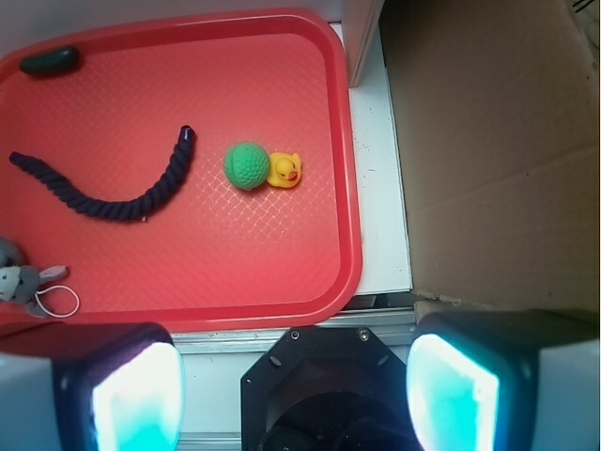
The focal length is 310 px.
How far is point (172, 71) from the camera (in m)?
0.307
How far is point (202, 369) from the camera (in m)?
0.285
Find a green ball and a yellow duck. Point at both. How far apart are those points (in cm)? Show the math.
Green ball: at (247, 159), depth ≈ 26.1 cm
Yellow duck: at (285, 166), depth ≈ 26.9 cm
Gap in the image plane ≈ 3.2 cm
Depth gap = 26.9 - 26.1 = 0.8 cm
Straight-line distance = sqrt(gap in the image plane^2 + depth gap^2) = sqrt(3.2^2 + 0.8^2) = 3.3 cm
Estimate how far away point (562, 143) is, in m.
0.121
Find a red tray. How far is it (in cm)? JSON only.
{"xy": [228, 257], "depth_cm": 29.0}
